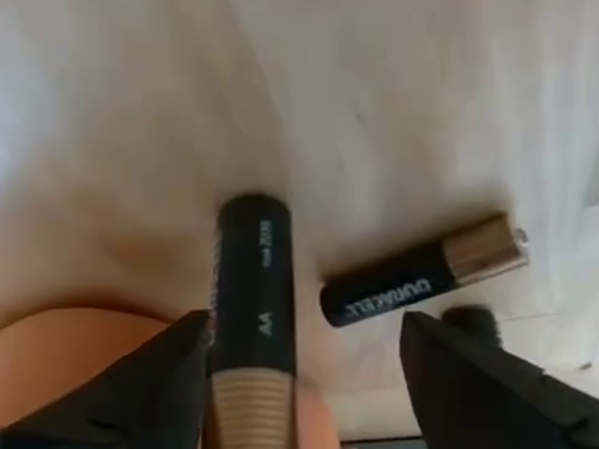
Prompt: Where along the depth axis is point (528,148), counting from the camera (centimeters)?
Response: 7.8 cm

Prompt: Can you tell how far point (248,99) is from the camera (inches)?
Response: 2.6 in

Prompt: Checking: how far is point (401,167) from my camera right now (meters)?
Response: 0.079 m

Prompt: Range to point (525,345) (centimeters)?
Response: 14.4 cm

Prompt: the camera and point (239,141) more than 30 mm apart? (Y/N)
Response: Y

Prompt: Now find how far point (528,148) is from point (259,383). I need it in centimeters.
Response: 5.4 cm

